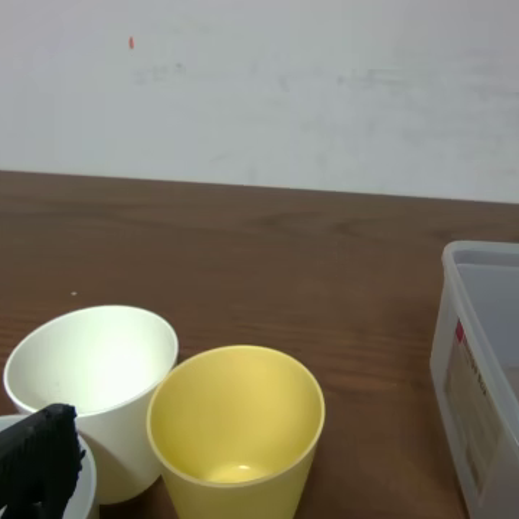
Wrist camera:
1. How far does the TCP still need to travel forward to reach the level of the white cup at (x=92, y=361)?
139 mm
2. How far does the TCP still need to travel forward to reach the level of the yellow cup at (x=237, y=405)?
115 mm
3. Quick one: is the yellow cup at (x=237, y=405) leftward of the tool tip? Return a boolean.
true
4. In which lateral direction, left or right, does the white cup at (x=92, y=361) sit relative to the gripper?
left
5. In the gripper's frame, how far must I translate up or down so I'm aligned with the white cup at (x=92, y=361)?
down 93 mm
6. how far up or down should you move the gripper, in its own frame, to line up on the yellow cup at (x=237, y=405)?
down 103 mm
